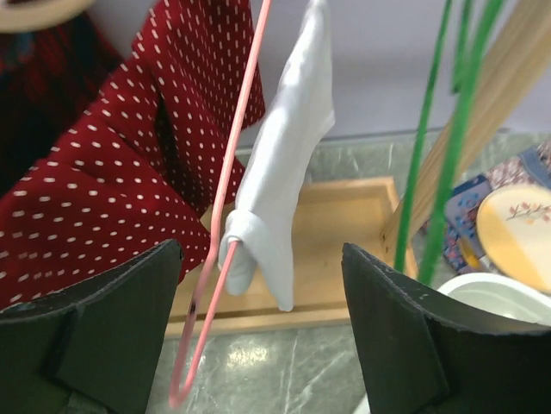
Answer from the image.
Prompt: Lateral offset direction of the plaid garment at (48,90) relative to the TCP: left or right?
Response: Left

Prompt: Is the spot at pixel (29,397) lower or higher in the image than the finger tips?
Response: Lower

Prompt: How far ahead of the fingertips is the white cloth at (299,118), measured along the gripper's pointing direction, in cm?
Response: ~17.8 centimetres

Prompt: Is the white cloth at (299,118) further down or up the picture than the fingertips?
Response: Up

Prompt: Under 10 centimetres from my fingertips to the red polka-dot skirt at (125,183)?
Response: No

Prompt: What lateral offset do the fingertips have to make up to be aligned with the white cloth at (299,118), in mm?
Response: Right by 26 millimetres

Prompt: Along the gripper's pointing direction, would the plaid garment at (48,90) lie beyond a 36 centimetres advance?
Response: No

